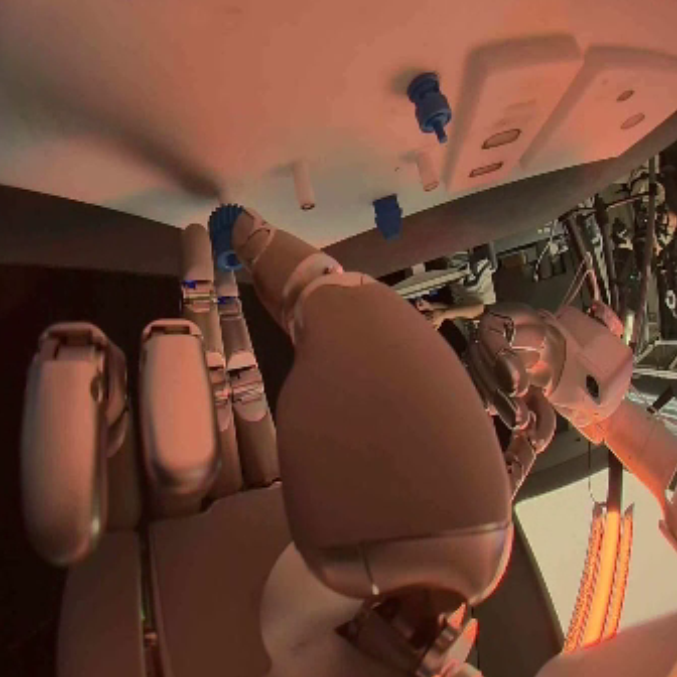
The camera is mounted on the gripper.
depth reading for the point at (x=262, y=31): 2 in
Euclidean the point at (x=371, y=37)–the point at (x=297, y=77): 1 in
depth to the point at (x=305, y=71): 3 in
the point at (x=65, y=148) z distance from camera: 2 in
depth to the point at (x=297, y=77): 3 in
